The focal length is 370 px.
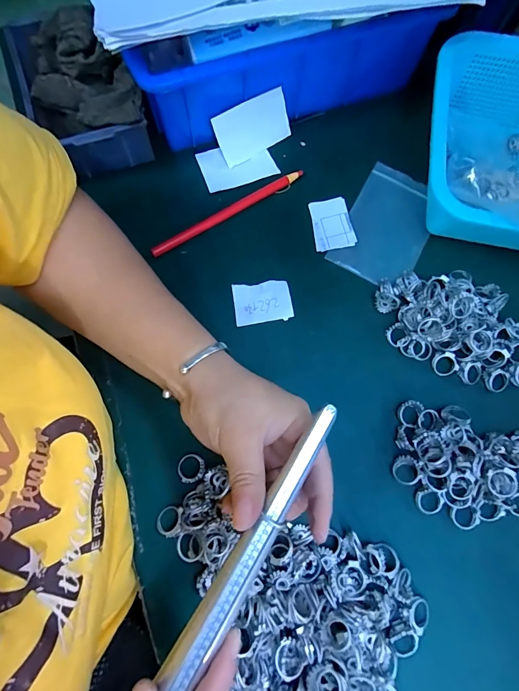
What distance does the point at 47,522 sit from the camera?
0.182 metres

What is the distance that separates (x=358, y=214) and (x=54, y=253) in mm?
271

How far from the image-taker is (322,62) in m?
0.328

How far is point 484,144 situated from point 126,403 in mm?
426

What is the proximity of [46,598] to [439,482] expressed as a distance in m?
0.278

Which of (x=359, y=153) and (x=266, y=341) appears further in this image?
(x=359, y=153)

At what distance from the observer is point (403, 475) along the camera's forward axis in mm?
303

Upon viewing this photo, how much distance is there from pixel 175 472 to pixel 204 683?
13.5 centimetres

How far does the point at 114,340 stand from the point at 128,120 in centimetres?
19.3

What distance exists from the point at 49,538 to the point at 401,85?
0.499m

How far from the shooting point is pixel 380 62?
0.348 metres

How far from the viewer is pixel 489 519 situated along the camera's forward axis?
0.985ft

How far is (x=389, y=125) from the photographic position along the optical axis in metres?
0.378

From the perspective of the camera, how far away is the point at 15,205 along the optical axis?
7.65 inches

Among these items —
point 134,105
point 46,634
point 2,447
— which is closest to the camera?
point 2,447

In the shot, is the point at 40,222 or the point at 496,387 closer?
the point at 40,222

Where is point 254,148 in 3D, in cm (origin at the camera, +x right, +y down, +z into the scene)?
(-0.5, -19.9, 36.9)

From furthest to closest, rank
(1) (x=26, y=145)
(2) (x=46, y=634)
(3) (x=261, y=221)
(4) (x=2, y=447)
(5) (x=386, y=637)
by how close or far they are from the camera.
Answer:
1. (3) (x=261, y=221)
2. (5) (x=386, y=637)
3. (1) (x=26, y=145)
4. (2) (x=46, y=634)
5. (4) (x=2, y=447)

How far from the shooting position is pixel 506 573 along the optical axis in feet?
0.963

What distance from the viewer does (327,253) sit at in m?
0.349

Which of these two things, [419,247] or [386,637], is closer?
[386,637]

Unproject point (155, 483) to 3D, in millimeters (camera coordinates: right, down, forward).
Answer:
(-84, 112, 297)

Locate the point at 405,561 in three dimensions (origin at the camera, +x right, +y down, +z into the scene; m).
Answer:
(0.116, 0.172, 0.290)
